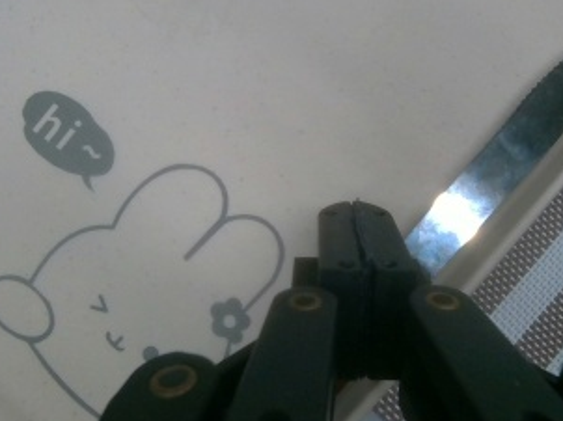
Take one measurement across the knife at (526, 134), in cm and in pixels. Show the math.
Real size ≈ 1.6 cm
Opposite edges: (509, 119), (546, 152)
Size in the image = √((546 − 509)² + (152 − 119)²) = 50 px
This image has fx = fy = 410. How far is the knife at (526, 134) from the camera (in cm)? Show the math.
Distance = focal length × real size ÷ size in the image = 410 × 1.6 ÷ 50 = 13.1 cm
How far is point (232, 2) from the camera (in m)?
0.13
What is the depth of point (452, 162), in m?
0.13
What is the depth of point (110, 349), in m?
0.11
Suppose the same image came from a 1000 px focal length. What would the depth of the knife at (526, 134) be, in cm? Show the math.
Distance = focal length × real size ÷ size in the image = 1000 × 1.6 ÷ 50 = 32.0 cm
